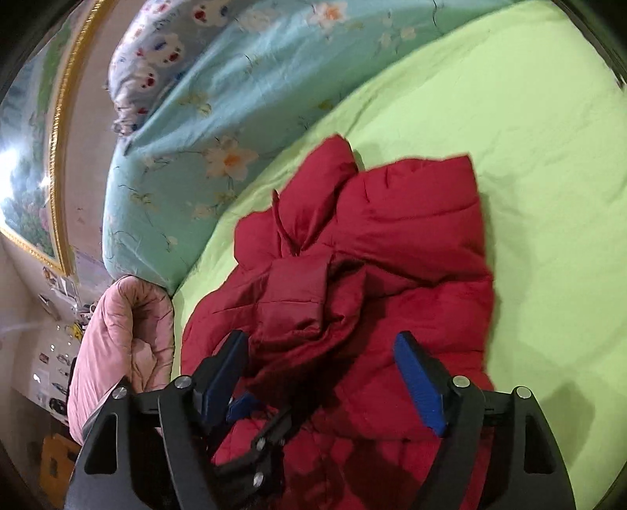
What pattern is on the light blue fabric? flowers on thin branches
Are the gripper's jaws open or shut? open
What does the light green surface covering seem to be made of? fabric
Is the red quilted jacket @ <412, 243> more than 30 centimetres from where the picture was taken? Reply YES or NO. NO
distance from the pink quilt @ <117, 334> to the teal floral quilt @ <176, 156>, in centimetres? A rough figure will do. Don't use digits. fifty-nine centimetres
